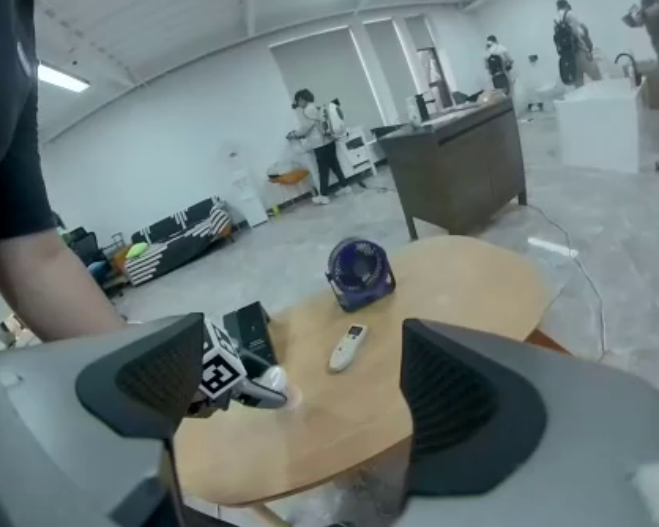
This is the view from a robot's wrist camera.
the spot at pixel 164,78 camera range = 2.26 metres
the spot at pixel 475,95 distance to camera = 3.11 metres
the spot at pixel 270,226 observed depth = 3.13 metres
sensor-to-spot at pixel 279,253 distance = 2.31 metres
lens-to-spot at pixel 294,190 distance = 3.58 metres
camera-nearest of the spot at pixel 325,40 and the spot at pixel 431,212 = the spot at pixel 431,212
